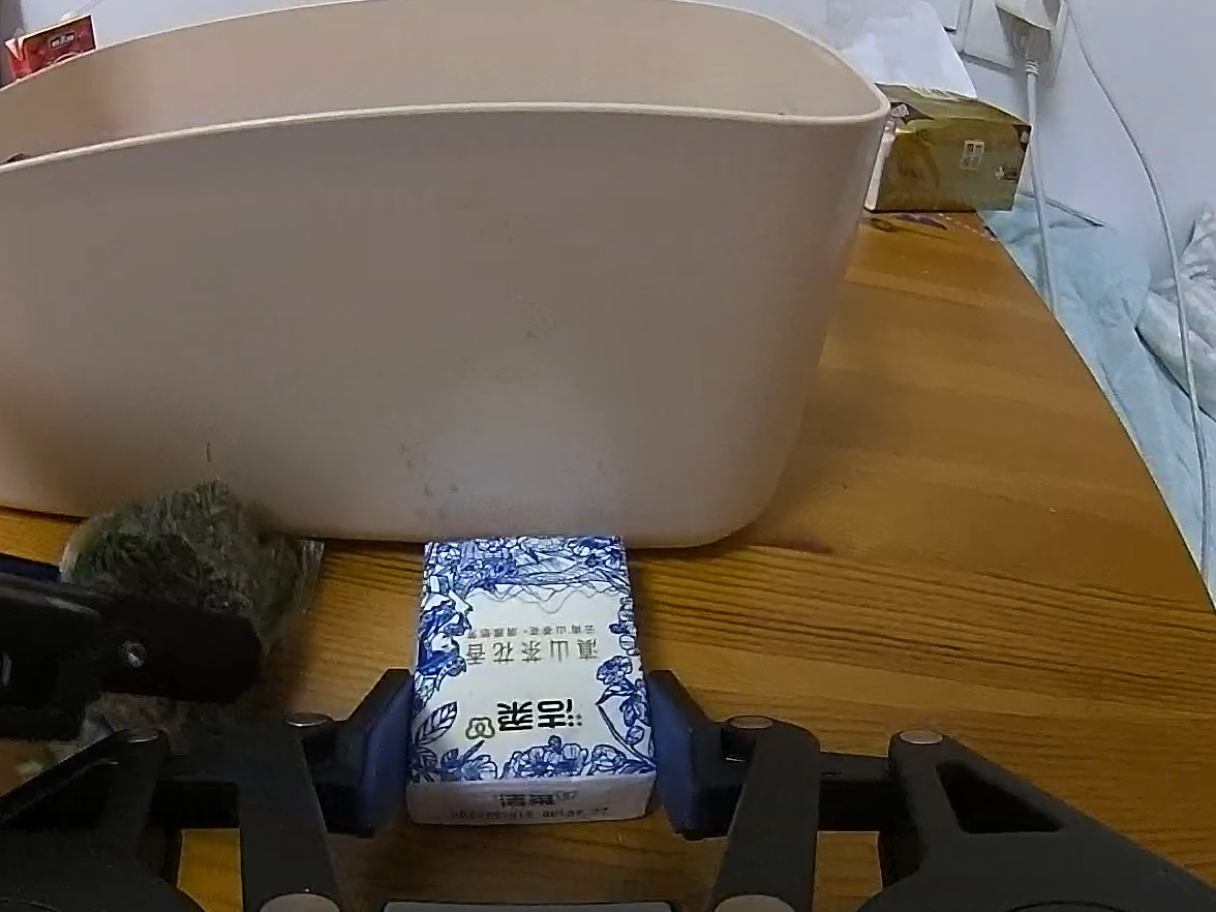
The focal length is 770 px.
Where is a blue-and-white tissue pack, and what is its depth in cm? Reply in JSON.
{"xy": [527, 664], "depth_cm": 13.7}
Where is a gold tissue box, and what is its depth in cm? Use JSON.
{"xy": [952, 146], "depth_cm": 36.8}
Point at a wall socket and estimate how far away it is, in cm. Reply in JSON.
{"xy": [1014, 11], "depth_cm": 39.0}
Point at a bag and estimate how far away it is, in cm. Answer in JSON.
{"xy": [188, 538], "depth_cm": 15.6}
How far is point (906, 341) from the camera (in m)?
0.287
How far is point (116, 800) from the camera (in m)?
0.070
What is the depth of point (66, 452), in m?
0.174
